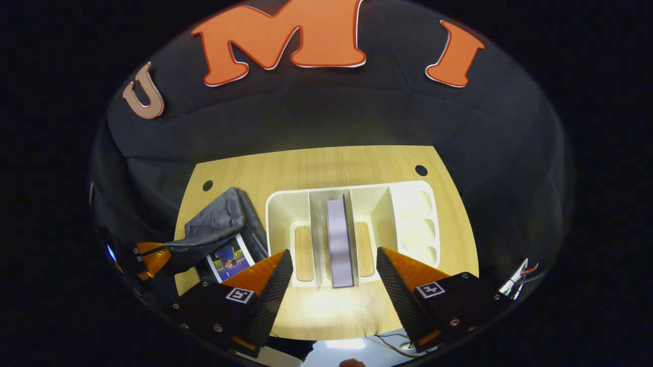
Could you estimate how far the spot at pixel x=258, y=303 is from the camera?
Answer: Around 6.3 centimeters
Tell me the distance from the viewpoint to the spot at pixel x=382, y=195.
Answer: Around 33.8 centimeters
The spot at pixel x=344, y=211 vs the spot at pixel x=260, y=234, which is nearer the lens?
Answer: The spot at pixel x=344, y=211
Camera distance of the spot at pixel x=403, y=110?
Answer: Around 38.7 centimeters
